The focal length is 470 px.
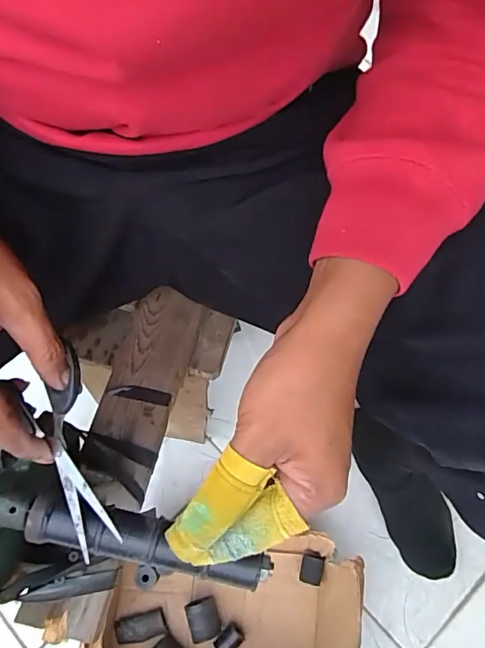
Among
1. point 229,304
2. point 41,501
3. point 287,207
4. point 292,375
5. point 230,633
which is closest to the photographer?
point 292,375

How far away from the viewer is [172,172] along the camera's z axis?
377 mm

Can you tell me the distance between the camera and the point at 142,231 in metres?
0.411

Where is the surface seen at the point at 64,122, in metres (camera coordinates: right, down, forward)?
(-0.121, -0.137, 0.326)

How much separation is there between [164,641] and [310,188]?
0.651 meters

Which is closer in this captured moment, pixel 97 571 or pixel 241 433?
pixel 241 433

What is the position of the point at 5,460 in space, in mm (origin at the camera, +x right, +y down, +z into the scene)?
(-169, 97, 333)

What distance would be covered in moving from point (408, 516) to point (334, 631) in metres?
0.204

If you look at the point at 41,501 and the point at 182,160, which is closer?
the point at 41,501

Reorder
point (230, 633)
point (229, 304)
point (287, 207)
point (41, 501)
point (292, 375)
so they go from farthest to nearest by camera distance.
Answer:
point (230, 633) > point (229, 304) > point (287, 207) > point (41, 501) > point (292, 375)

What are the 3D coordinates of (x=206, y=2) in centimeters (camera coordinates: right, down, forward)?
(-1.6, -14.9, 22.2)

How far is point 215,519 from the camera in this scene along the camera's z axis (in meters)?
0.252

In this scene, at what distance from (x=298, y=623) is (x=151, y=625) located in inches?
8.58

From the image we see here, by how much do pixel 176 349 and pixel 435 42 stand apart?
333 millimetres

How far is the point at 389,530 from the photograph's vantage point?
722mm

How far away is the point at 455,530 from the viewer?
2.344 ft

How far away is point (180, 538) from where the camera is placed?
0.839ft

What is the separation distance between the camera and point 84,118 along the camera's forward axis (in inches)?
12.53

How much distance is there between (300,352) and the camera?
258 millimetres

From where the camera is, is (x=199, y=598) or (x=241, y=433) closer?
(x=241, y=433)

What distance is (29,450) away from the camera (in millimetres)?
294

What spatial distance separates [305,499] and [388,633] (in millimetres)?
603
